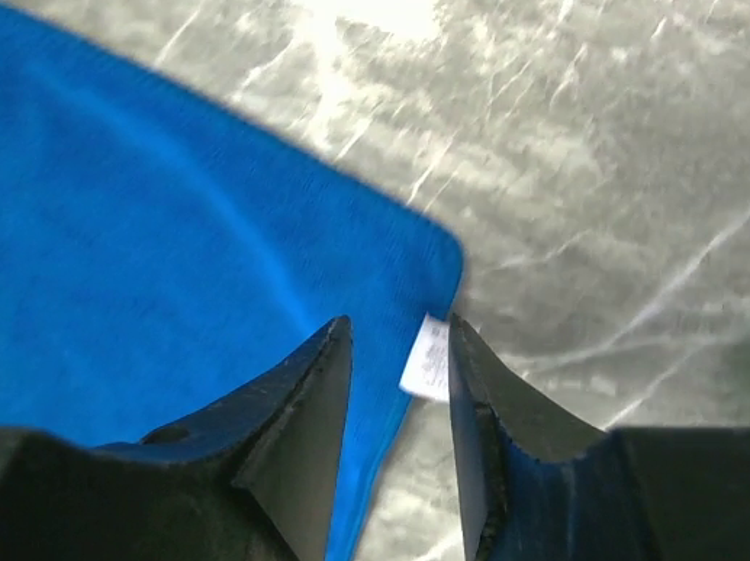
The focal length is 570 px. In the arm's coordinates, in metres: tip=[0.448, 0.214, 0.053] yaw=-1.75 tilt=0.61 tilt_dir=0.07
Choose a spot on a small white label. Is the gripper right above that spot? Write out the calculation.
Small white label: pixel (424, 379)
Going straight down, the gripper lands at: (419, 291)
Offset right in the image: about 0.003 m
Offset up in the image: about -0.026 m
Image right, in the arm's axes = (cos(yaw), sin(yaw)) = (cos(-1.75), sin(-1.75)) = (-0.178, -0.984)
Image up, in the arm's axes = (-sin(yaw), cos(yaw)) = (0.984, -0.178)
Move = offset right * image right + offset up * image up = 0.003 * (-0.178, -0.984) + (-0.026) * (0.984, -0.178) = (-0.026, 0.002) m
Target = tip + move = (0.448, 0.214) + (-0.026, 0.002) = (0.422, 0.216) m
Distance to move = sqrt((-0.026)^2 + 0.002^2) = 0.026 m
Lined up (within 0.02 m)? 0.026 >= 0.02, so no
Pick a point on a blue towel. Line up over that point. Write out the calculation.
Blue towel: pixel (142, 248)
Going straight down, the gripper lands at: (419, 291)
Offset right in the image: about -0.095 m
Offset up in the image: about 0.010 m
Image right, in the arm's axes = (cos(yaw), sin(yaw)) = (cos(-1.75), sin(-1.75)) = (-0.178, -0.984)
Image up, in the arm's axes = (-sin(yaw), cos(yaw)) = (0.984, -0.178)
Move = offset right * image right + offset up * image up = -0.095 * (-0.178, -0.984) + 0.010 * (0.984, -0.178) = (0.027, 0.092) m
Target = tip + move = (0.448, 0.214) + (0.027, 0.092) = (0.475, 0.306) m
Distance to move = sqrt(0.027^2 + 0.092^2) = 0.096 m
Lined up before moving (within 0.02 m)? 0.096 >= 0.02, so no
